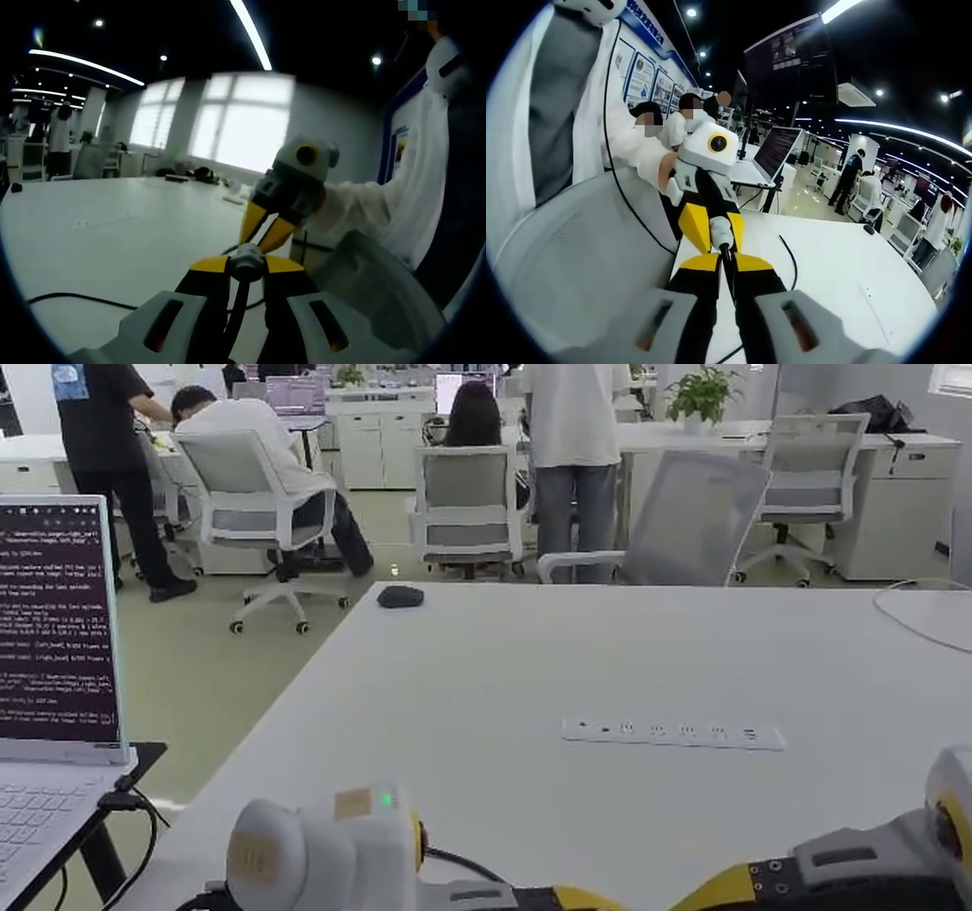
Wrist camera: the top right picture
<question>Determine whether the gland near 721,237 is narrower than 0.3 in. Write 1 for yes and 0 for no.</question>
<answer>0</answer>
